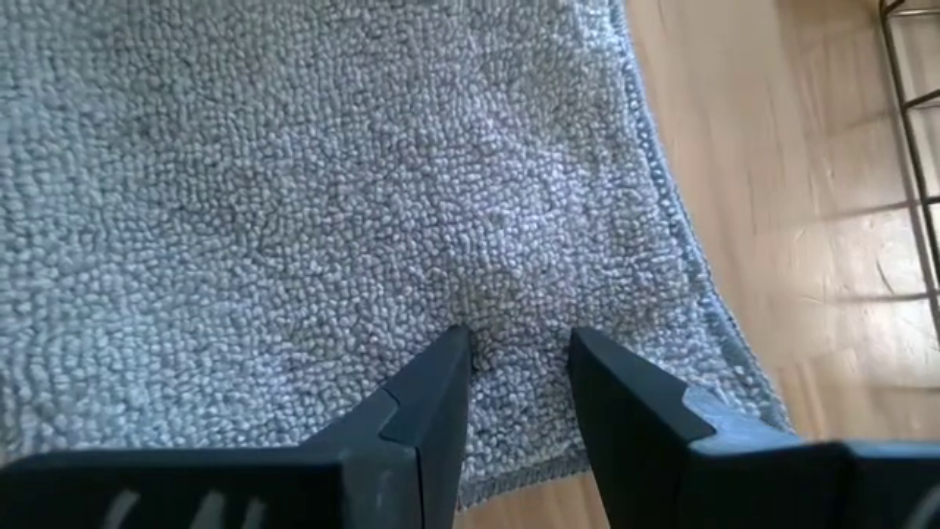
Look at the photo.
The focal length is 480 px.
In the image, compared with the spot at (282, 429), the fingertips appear higher.
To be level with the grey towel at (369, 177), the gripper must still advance 1.1 centimeters.
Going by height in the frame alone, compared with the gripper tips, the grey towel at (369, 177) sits higher.
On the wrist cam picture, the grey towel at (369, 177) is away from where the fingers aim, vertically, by 3.7 centimeters up.
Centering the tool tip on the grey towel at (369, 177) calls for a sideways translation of 3.4 centimeters left.
